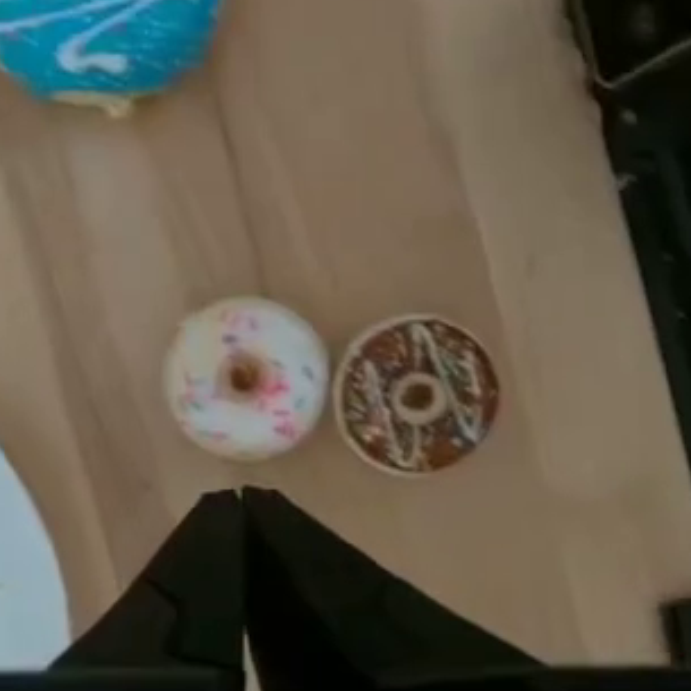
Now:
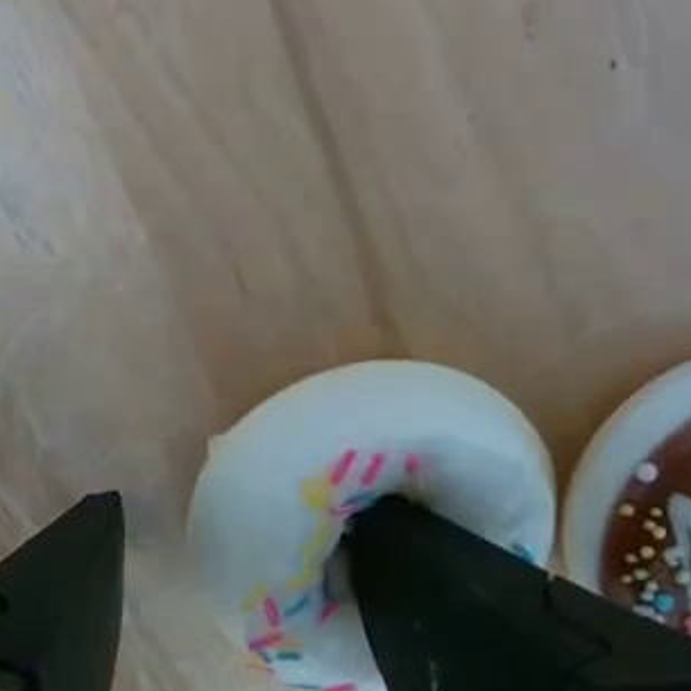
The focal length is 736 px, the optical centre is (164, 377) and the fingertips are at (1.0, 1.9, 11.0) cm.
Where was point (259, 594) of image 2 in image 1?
[183, 370]
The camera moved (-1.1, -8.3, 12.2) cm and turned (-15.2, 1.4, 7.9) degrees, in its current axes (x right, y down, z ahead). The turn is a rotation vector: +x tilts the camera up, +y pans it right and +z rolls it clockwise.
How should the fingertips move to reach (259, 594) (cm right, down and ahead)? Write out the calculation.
Match in image 1: (183, 370)
Lens distortion: small
With the camera's turn undone = (183, 370) rotated by (15.2, -1.4, -7.9) degrees = (150, 169)
Disparity in y = 169 − 594 = -425 px
Pixels from centre = 169 − 377 = -208 px
Depth = (focal length × move down − pixels from centre × move ahead) ÷ disparity = (736 × (-8.3) − (-208) × 12.2) ÷ (-425) = (-6108.8 − (-2537.6)) ÷ (-425) = -3571.2 ÷ (-425) = 8.4 cm
Right of the camera = (x − centre x) × depth ÷ focal length = (259 − 164) × 8.4 ÷ 736 = 1.1 cm
Down from the camera = (y − centre y) × depth ÷ focal length = (594 − 377) × 8.4 ÷ 736 = 2.5 cm
From the fingertips = (right, down, depth) − fingertips = (1.1, 2.5, 8.4) − (1.0, 1.9, 11.0) = (0.1, 0.6, -2.6) cm
Would closing now pinch that exact spot? maybe
